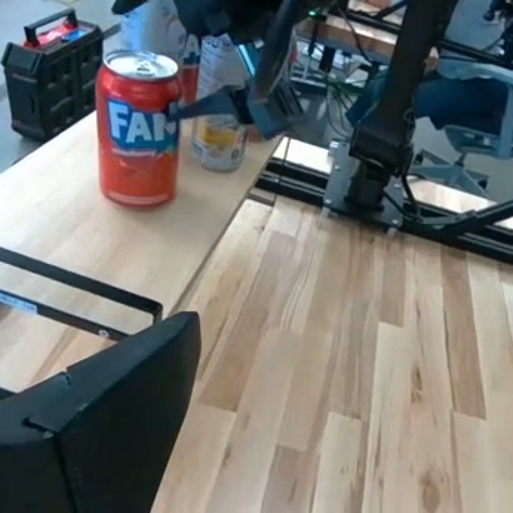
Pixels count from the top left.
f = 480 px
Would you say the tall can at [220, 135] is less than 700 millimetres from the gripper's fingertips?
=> Yes.
